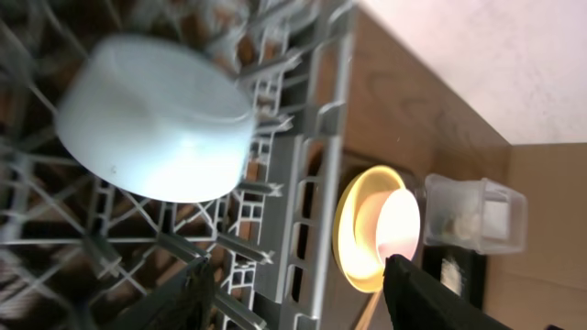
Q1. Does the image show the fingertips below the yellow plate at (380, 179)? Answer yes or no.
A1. yes

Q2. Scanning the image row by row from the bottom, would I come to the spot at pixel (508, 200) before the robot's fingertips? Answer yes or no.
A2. no

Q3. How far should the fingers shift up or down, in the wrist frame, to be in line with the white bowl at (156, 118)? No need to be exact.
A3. up 1 inch

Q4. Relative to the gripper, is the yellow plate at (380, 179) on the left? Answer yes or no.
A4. no

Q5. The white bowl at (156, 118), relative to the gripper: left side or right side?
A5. left

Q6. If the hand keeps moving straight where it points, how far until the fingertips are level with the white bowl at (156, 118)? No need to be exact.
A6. 3 inches

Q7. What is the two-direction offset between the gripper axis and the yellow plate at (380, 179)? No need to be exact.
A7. right 5 inches; down 6 inches

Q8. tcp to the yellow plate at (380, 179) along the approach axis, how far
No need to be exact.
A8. 13 inches

